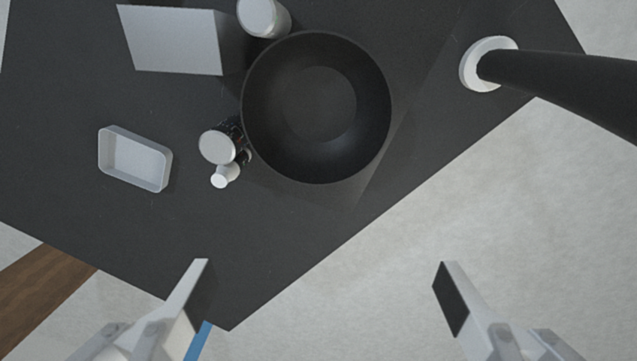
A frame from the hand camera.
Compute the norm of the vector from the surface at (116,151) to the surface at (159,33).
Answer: about 42.6 cm
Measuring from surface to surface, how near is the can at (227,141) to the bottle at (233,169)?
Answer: about 0.7 cm
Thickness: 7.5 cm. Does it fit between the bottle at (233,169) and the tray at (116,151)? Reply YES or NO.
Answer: YES
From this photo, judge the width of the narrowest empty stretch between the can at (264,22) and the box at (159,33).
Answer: about 1.0 cm
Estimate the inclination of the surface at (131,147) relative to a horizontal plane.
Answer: about 0 deg
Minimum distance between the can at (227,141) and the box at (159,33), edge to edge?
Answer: about 9.5 cm
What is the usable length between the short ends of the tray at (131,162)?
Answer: about 14.5 cm
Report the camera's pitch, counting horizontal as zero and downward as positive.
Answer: about 61 deg
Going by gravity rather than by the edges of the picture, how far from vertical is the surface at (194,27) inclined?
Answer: about 90 deg
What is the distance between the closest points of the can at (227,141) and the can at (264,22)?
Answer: about 16.2 cm
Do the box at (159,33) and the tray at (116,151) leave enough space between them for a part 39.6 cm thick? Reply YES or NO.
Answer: NO
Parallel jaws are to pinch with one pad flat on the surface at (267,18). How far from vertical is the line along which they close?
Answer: about 1 deg
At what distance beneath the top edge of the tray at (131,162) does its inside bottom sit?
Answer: about 2.5 cm
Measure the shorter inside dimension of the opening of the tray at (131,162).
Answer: about 11.9 cm
